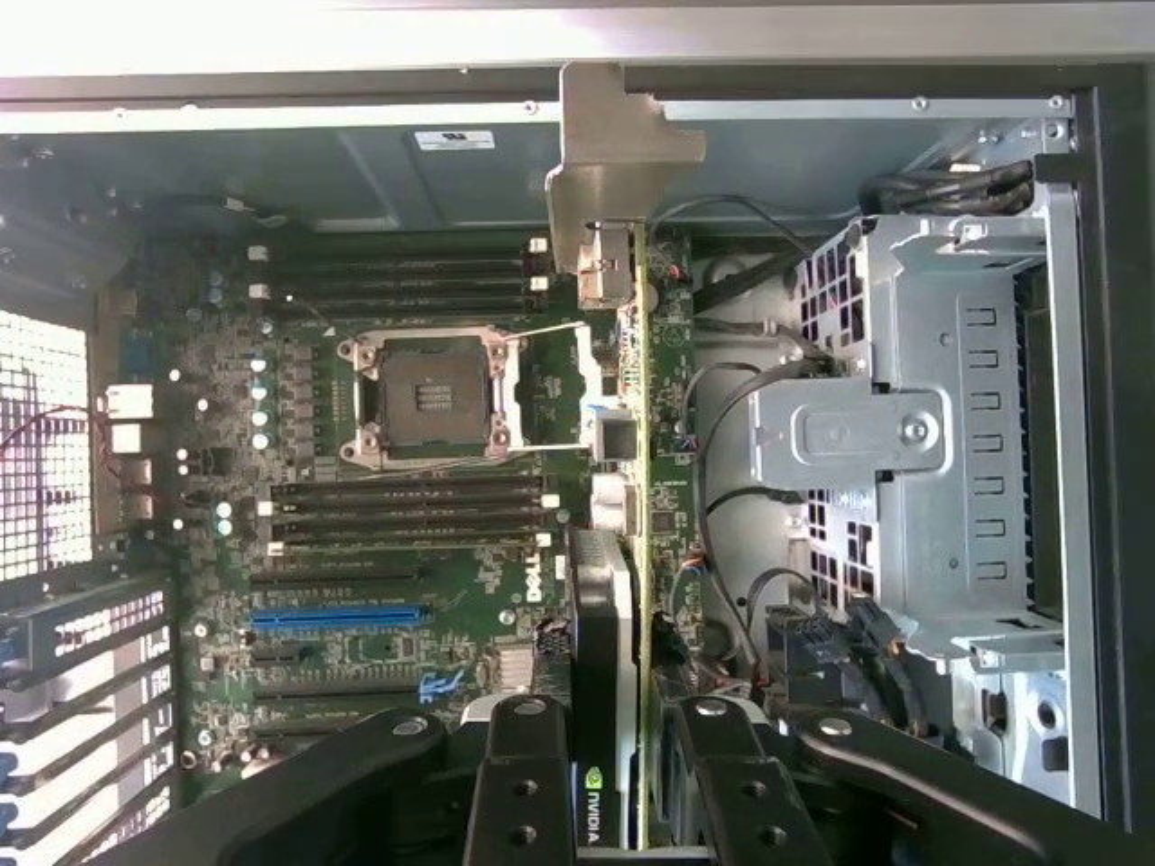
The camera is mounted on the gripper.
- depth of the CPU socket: 38.5 cm
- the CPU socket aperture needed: 8.5 cm
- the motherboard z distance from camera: 38.3 cm
